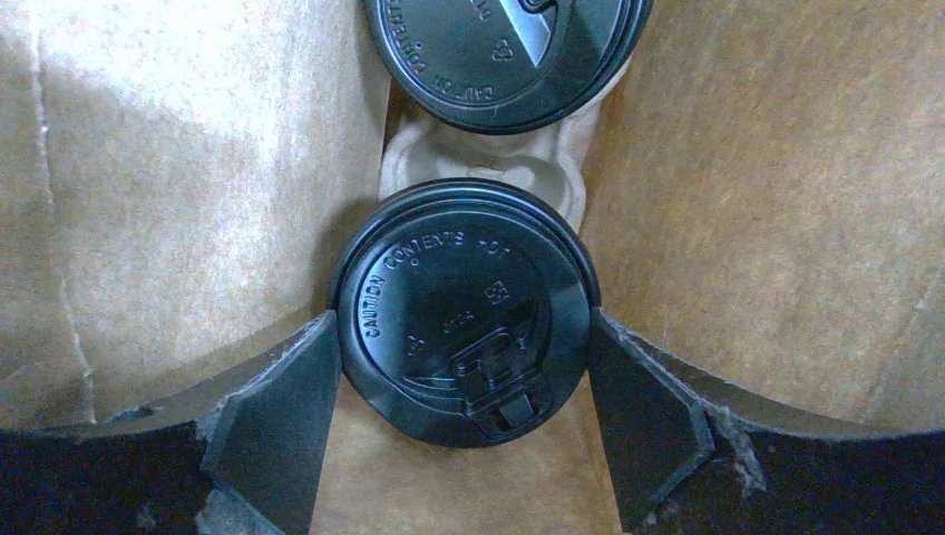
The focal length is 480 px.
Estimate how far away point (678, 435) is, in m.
0.08
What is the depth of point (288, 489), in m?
0.10
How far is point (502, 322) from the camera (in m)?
0.15
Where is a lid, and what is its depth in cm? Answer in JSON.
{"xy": [464, 289], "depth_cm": 14.5}
